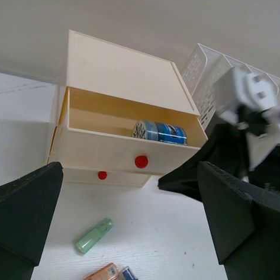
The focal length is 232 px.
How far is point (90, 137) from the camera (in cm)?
28.1
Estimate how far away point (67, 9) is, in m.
0.56
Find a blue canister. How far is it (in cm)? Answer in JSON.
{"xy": [159, 133], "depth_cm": 34.4}
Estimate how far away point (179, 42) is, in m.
0.68
